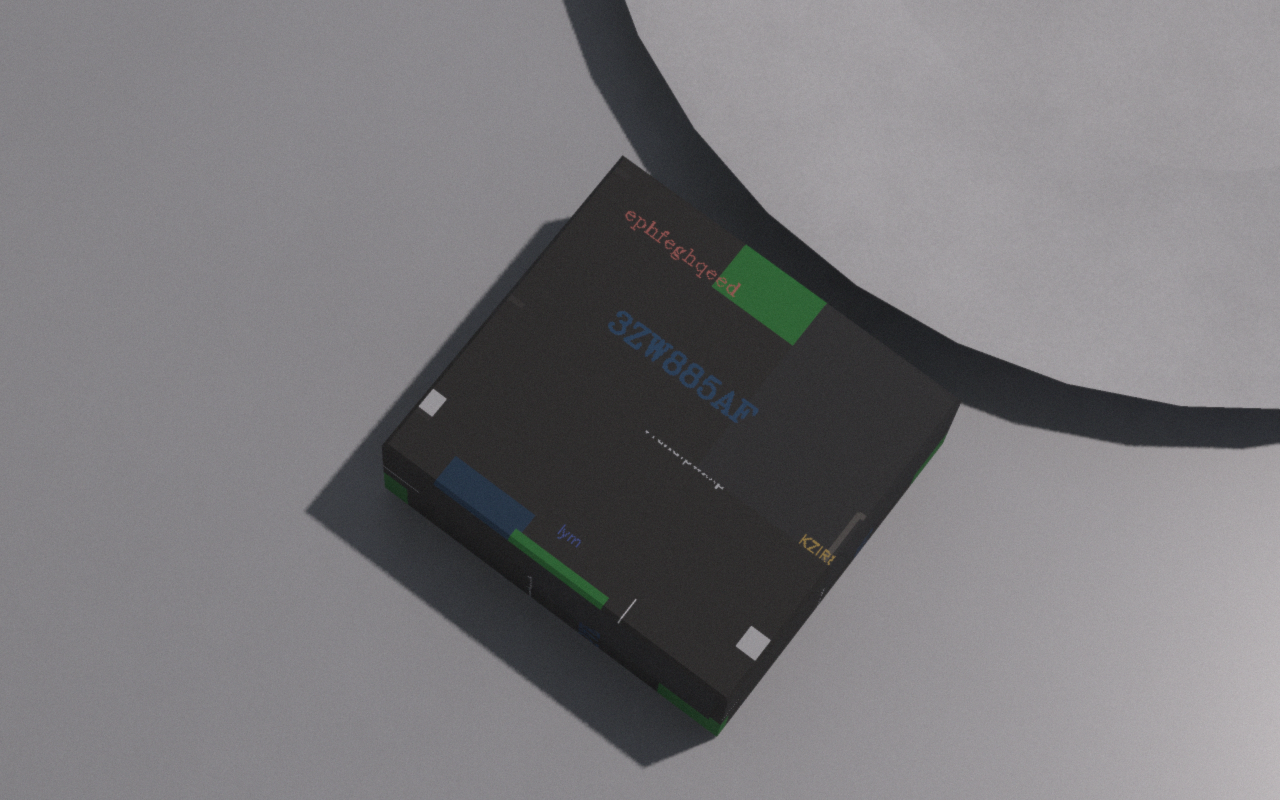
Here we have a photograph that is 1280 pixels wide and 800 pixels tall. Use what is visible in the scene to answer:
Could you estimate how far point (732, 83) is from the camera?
65.3 cm

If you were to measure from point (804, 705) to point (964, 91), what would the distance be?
0.12 m

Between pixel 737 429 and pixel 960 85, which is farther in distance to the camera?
pixel 960 85

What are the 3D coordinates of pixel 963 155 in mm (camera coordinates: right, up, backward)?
(62, 46, -657)

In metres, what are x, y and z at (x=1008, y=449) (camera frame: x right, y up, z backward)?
(0.069, -0.009, -0.649)

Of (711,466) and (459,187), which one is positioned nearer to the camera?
(711,466)

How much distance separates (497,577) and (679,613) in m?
0.04

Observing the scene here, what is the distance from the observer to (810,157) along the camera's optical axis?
65.0cm

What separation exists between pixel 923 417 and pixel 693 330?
0.04 m

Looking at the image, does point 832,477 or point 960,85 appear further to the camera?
point 960,85

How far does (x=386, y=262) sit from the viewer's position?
655 millimetres

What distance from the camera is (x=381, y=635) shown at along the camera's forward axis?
63.3cm

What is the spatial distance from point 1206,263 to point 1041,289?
33 millimetres

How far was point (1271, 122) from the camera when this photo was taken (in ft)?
2.19

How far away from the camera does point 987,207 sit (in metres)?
0.65

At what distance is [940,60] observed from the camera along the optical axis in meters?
0.67

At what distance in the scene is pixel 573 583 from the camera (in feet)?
2.00

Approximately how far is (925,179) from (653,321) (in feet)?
0.21

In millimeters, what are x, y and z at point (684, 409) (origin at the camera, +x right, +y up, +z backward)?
(8, -2, -620)

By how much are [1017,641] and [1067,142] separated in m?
0.10

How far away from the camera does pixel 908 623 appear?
63.8 cm
